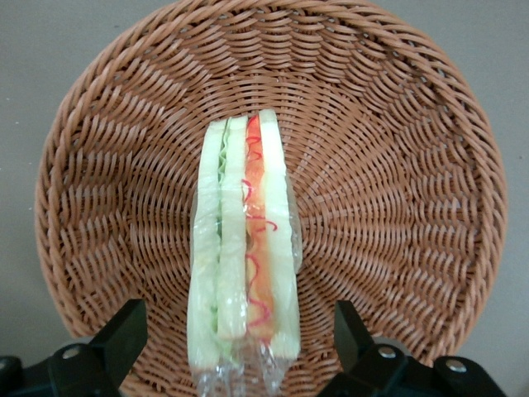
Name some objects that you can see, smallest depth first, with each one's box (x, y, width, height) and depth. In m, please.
1. wrapped sandwich: [188, 110, 113, 285]; 0.136 m
2. brown wicker basket: [36, 0, 470, 396]; 0.239 m

